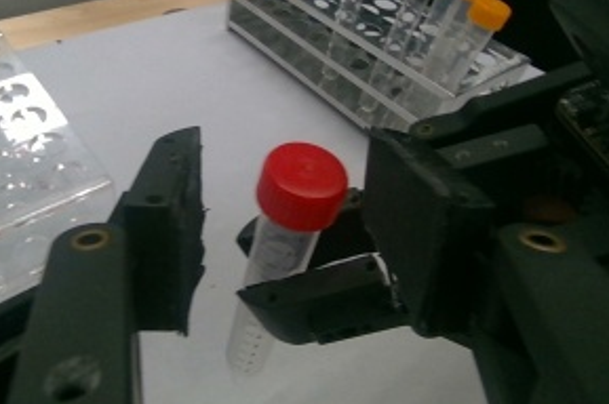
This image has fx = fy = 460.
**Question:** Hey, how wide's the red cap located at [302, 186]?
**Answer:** 19mm.

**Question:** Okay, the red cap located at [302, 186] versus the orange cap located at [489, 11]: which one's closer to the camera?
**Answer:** The red cap.

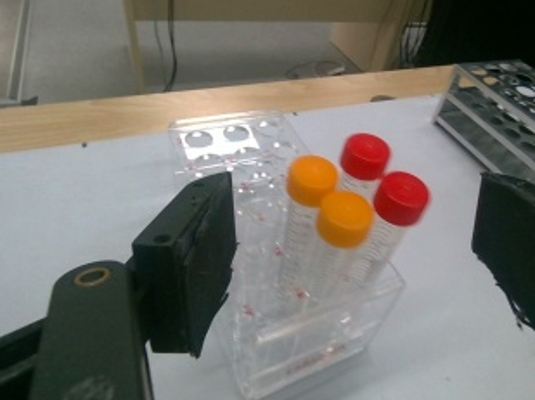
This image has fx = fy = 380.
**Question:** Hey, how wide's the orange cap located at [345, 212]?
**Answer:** 20mm.

